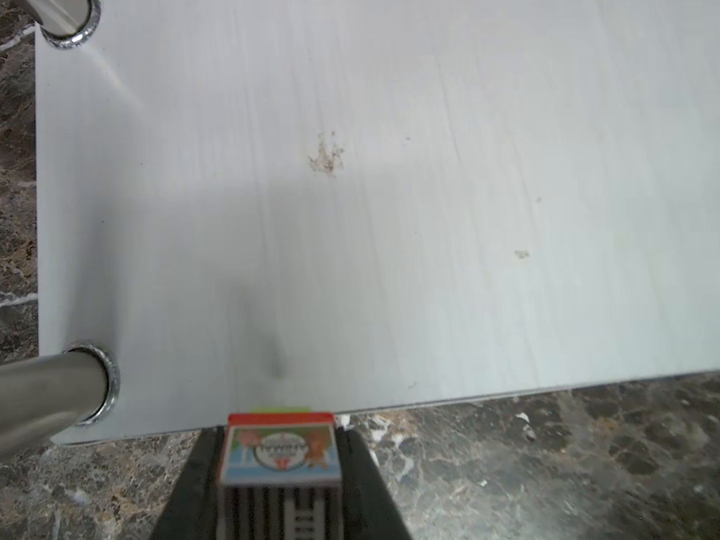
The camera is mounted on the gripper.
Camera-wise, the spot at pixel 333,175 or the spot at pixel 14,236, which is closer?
the spot at pixel 333,175

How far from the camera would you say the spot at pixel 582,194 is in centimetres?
15.1 cm

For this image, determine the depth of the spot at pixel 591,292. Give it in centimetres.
14.8 cm

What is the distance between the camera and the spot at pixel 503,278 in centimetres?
14.7 cm

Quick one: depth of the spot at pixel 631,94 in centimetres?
15.6 cm

